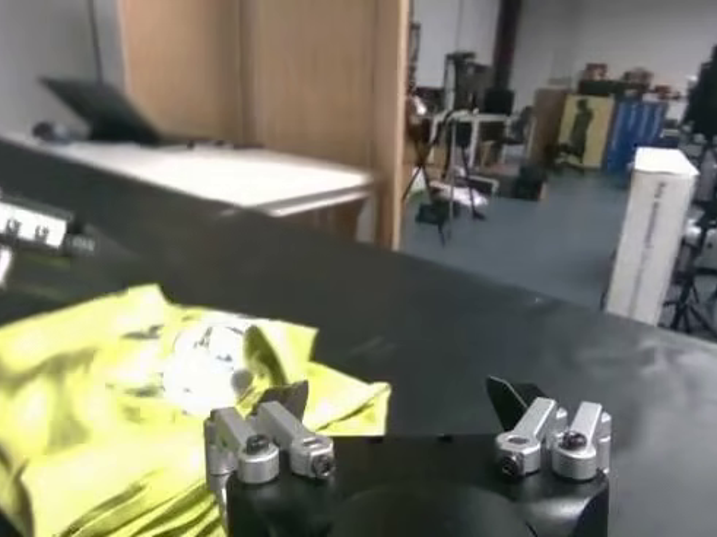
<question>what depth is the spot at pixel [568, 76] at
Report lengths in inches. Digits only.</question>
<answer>257.6</answer>
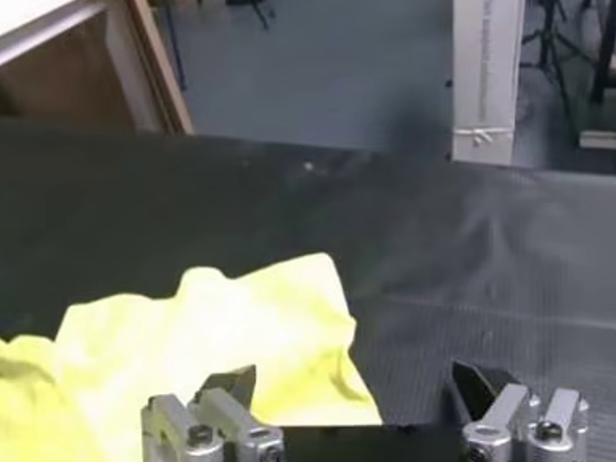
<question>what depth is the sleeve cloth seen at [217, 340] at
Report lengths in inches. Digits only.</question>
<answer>10.4</answer>
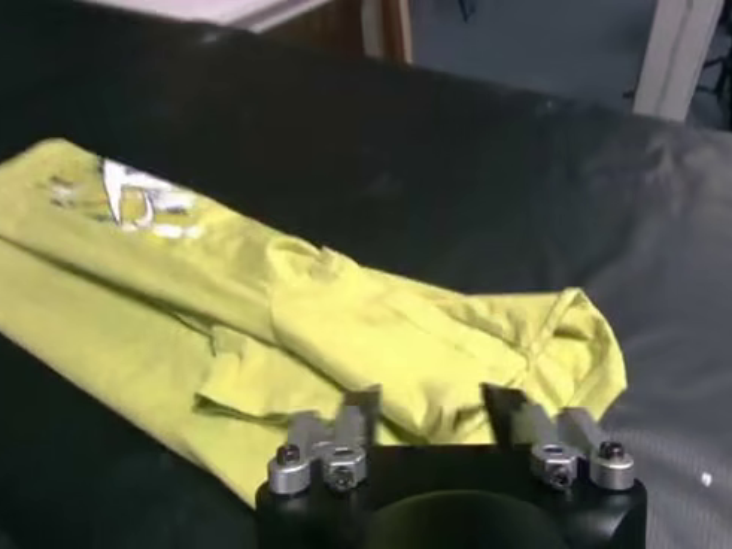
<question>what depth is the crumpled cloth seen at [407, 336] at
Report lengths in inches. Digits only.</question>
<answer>12.1</answer>
